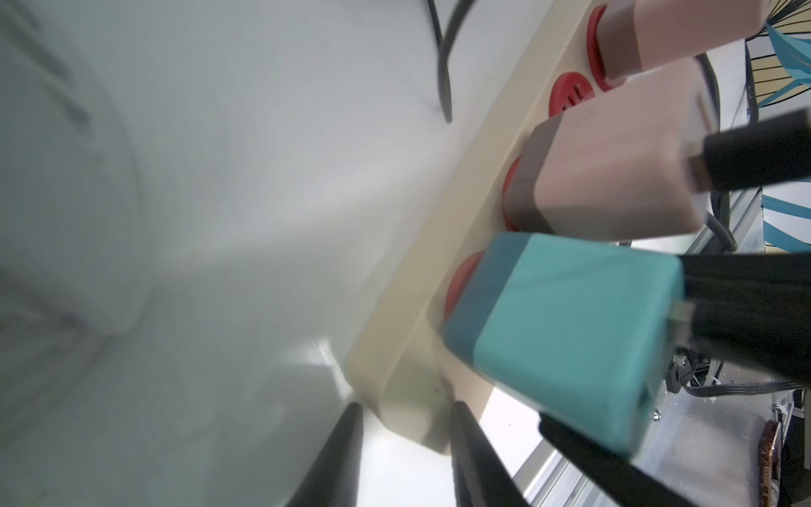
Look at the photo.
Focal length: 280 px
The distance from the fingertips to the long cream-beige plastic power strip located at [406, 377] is 0.014 metres.
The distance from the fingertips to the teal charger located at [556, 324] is 0.057 metres.
